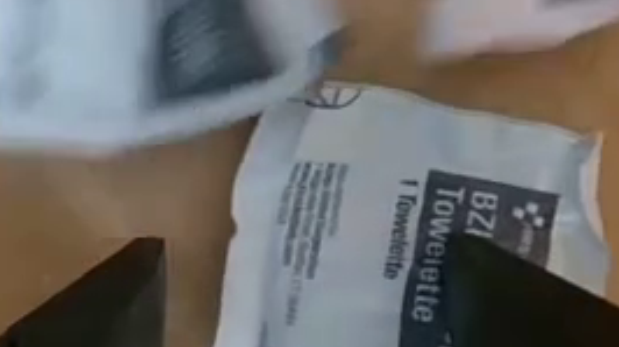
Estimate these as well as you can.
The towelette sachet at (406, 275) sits 4.1 inches from the camera.
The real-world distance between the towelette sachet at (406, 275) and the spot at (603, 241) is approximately 1.1 inches.
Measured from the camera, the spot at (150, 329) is 3.6 inches away.
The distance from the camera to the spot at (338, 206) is 4.0 inches.
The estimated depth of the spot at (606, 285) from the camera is 4.2 inches.
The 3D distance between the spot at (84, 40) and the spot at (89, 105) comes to 0.3 inches.
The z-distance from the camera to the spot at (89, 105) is 3.8 inches.
